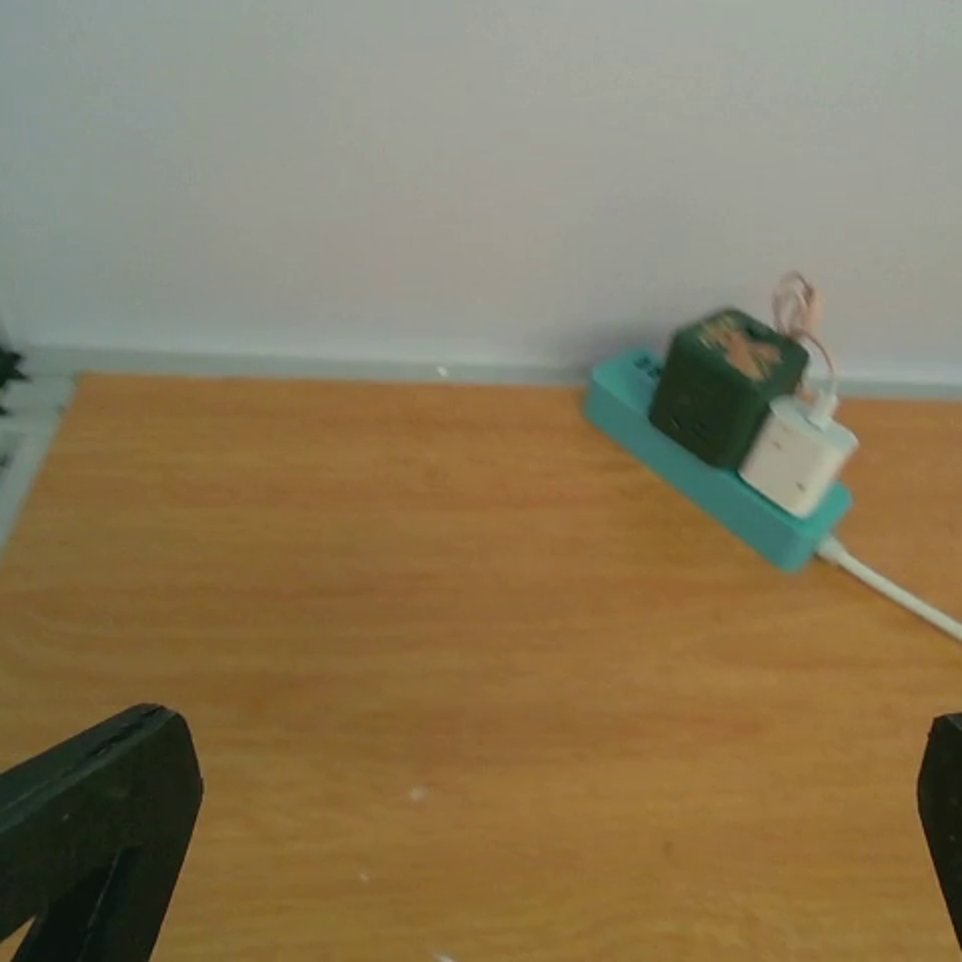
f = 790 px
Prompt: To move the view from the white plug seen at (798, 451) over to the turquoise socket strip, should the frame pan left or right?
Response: left

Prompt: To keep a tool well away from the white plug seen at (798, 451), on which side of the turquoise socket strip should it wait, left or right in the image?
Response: left

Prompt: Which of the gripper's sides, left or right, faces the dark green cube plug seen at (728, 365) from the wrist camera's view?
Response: right

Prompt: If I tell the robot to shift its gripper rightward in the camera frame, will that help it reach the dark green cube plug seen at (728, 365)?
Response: yes

